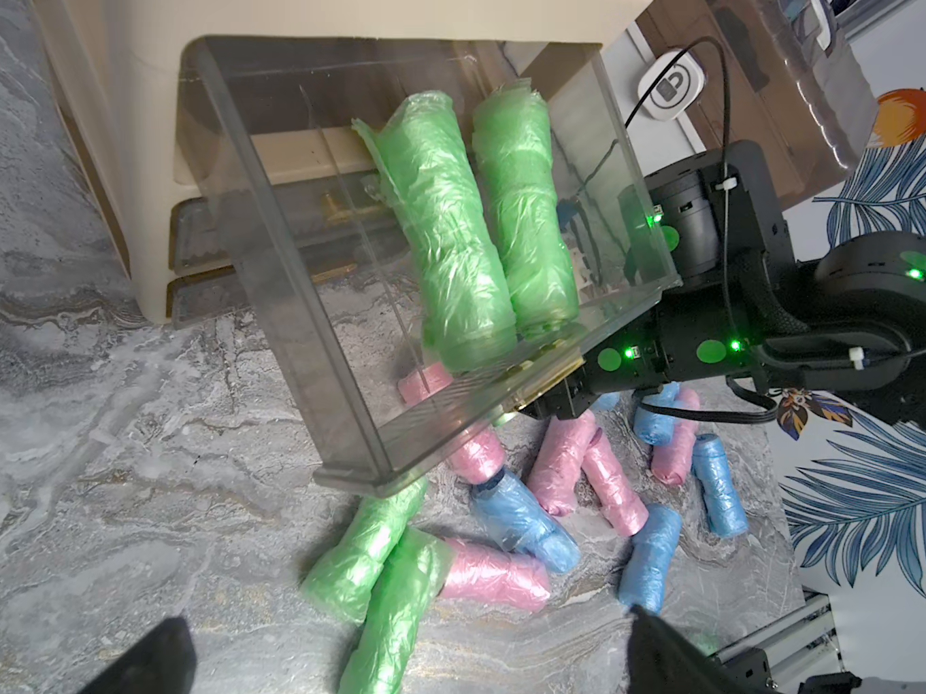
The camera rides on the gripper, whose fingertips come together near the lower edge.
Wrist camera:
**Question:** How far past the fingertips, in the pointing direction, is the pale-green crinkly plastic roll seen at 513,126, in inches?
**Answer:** 7.3 inches

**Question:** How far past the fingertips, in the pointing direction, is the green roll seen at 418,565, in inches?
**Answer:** 6.8 inches

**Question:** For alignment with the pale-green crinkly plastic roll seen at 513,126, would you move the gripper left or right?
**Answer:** right

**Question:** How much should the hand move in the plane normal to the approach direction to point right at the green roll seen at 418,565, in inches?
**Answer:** 0.1 inches right, 6.5 inches down

